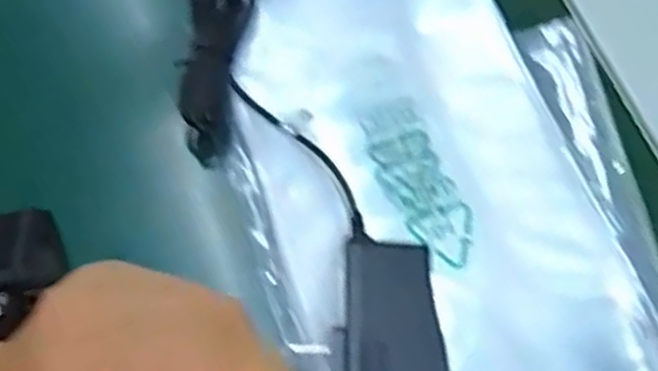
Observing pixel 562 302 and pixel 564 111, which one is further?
pixel 564 111

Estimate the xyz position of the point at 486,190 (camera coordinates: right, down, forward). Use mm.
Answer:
(70, 2, 367)

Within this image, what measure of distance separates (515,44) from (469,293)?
12.8 centimetres

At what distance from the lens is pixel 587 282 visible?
354 millimetres

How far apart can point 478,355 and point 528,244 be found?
0.054 m

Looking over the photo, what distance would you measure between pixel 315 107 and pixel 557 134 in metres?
0.113

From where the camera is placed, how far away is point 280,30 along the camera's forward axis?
386 mm

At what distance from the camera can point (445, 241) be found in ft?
1.175

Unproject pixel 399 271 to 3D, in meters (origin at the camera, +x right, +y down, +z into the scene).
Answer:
(0.028, 0.035, 0.327)

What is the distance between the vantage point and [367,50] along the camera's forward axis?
389 mm

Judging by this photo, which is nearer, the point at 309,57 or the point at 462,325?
the point at 462,325

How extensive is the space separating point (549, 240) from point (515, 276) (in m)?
0.022

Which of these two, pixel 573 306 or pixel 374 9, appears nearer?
pixel 573 306

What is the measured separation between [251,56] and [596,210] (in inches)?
6.76

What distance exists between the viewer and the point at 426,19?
397mm

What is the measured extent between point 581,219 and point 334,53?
136mm

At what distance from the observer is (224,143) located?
1.185 ft

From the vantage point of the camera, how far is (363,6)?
396mm

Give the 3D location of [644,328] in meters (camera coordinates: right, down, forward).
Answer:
(0.131, 0.059, 0.353)

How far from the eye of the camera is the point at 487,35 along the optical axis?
0.394 metres

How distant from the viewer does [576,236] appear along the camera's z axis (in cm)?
35.9
